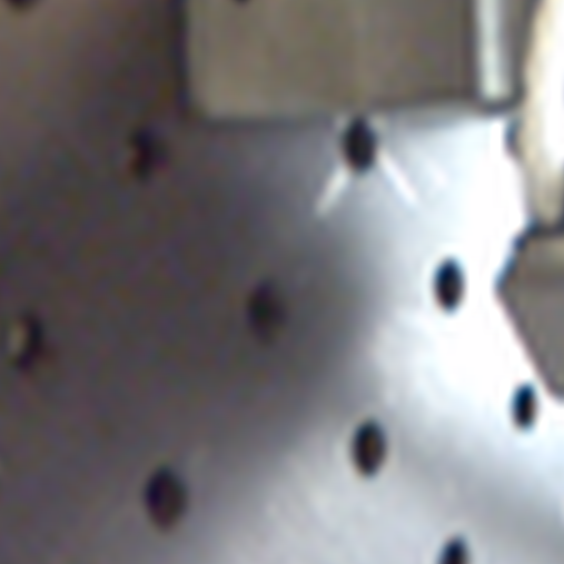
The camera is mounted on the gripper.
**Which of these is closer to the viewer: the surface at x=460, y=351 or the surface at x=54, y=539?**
surface at x=54, y=539

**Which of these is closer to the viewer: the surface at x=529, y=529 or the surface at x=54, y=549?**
surface at x=54, y=549

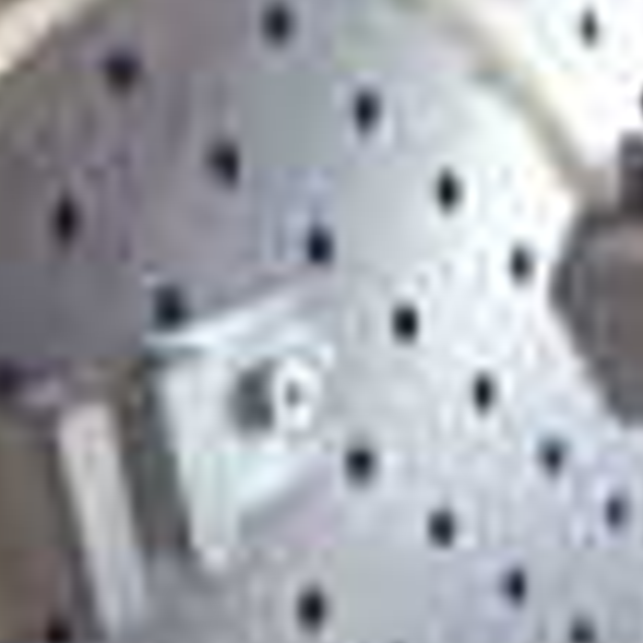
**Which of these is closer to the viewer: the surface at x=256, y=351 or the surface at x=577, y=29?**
surface at x=256, y=351

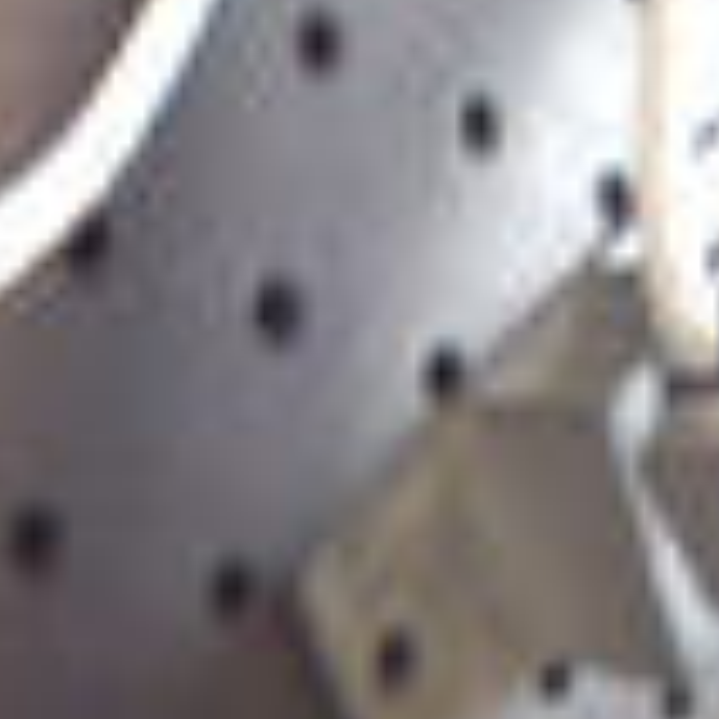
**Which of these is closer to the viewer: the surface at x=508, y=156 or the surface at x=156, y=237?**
surface at x=156, y=237

